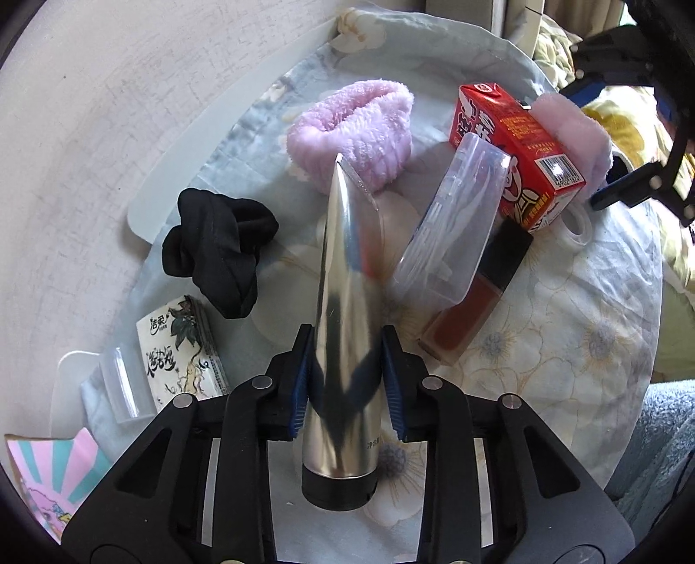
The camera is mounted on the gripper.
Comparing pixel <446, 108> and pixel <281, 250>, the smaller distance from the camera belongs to pixel <281, 250>.
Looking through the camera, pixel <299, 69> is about 184 mm away.
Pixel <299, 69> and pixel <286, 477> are 291 mm apart.
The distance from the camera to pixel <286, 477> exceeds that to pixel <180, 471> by 53 mm.
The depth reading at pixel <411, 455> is 94 mm.
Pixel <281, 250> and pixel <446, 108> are 146 mm apart.
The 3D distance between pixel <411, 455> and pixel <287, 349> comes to 73 mm.
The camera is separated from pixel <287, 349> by 115 mm.
